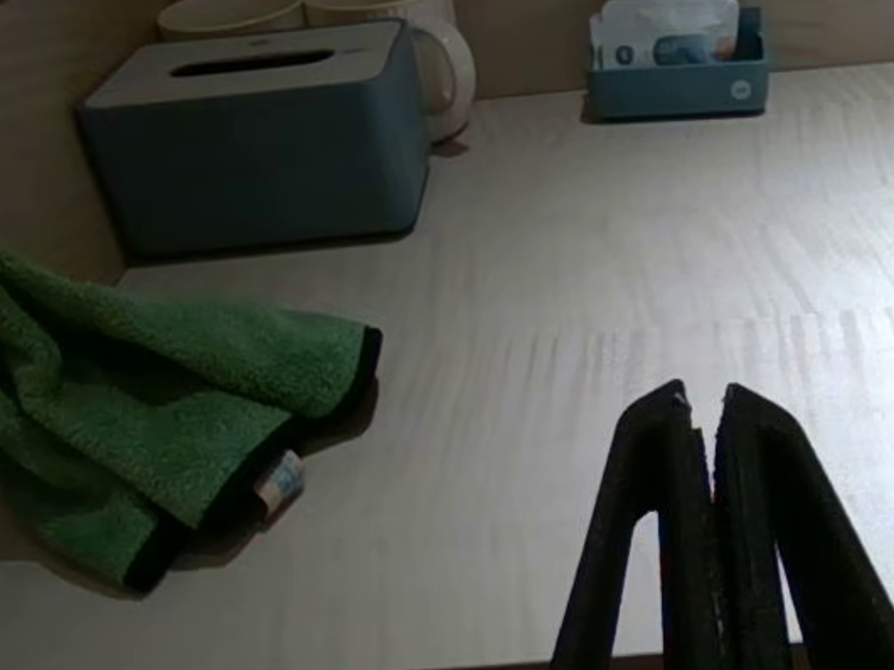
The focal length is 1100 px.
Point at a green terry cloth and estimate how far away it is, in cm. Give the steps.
Pixel: (150, 396)
Opposite edges: (107, 581), (162, 298)
Size in the image = sqrt((162 - 107)^2 + (581 - 298)^2) = 288 px
True size: about 10.7 cm
Distance = focal length * true size / size in the image = 1100 * 10.7 / 288 = 40.9 cm
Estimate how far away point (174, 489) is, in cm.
39.8
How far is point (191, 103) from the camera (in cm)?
54.9
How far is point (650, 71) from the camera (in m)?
0.695
